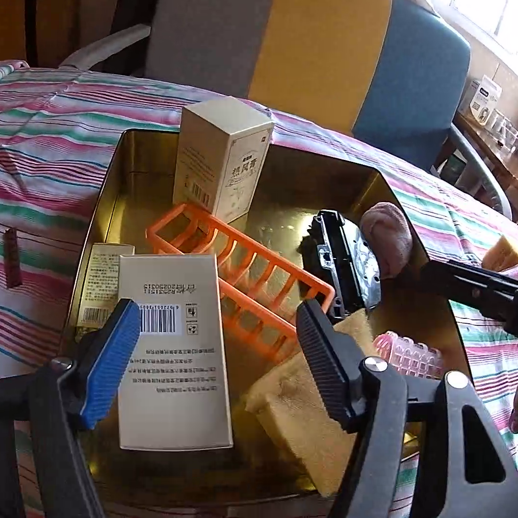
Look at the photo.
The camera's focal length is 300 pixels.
Would the gold tray located at (144, 155) sit on the right once the photo is rotated through 180 degrees? yes
If this photo were rotated 90 degrees clockwise, would the gold tray located at (144, 155) end up nearer the top or bottom? top
